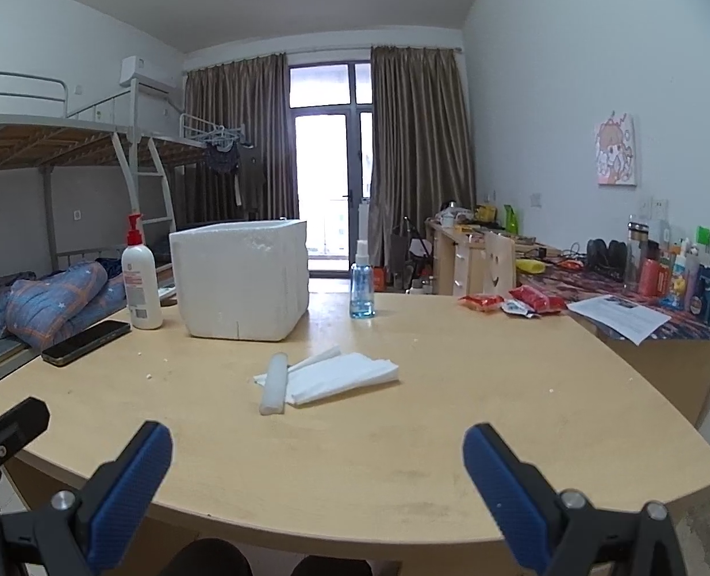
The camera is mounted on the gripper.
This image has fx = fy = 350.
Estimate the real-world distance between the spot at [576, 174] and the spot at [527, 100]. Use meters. Roughly 0.85 metres.
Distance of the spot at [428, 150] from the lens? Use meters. 3.57 metres or so.
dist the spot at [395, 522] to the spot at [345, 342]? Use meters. Roughly 0.31 metres in a straight line.
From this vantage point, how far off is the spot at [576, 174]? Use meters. Its depth is about 1.47 metres.
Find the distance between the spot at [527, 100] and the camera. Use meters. It's about 1.96 metres away.
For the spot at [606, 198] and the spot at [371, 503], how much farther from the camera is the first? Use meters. The spot at [606, 198] sits 1.02 metres further back.
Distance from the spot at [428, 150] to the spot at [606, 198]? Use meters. roughly 2.59 metres
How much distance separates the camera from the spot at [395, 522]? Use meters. 0.19 metres from the camera.
